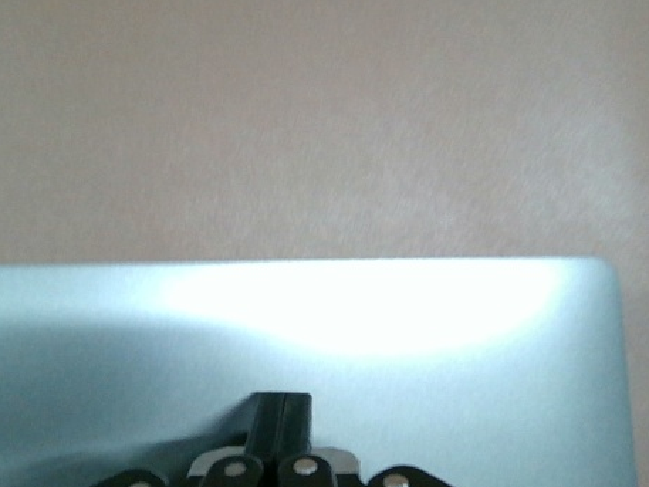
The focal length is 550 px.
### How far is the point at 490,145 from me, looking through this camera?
20 cm

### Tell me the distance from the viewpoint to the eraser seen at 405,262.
The camera can't see the eraser from here.

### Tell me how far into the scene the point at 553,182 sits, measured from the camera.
21 cm

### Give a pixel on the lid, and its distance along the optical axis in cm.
457,369, 18 cm

